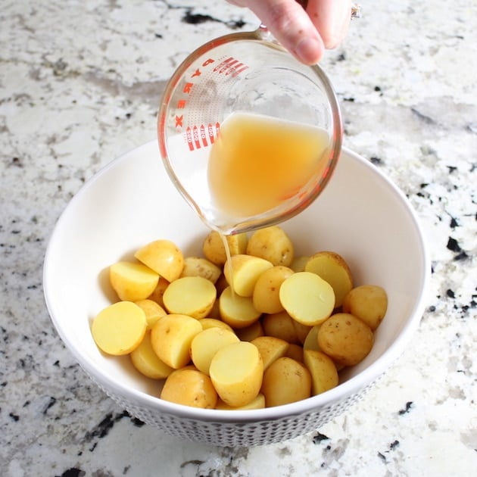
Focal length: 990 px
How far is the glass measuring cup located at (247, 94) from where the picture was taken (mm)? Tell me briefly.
The camera sees the glass measuring cup located at (247, 94) at a depth of 610 millimeters.

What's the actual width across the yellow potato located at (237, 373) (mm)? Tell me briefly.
The width across the yellow potato located at (237, 373) works out to 37 millimeters.

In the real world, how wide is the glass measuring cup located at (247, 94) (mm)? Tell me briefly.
The width of the glass measuring cup located at (247, 94) is 111 millimeters.

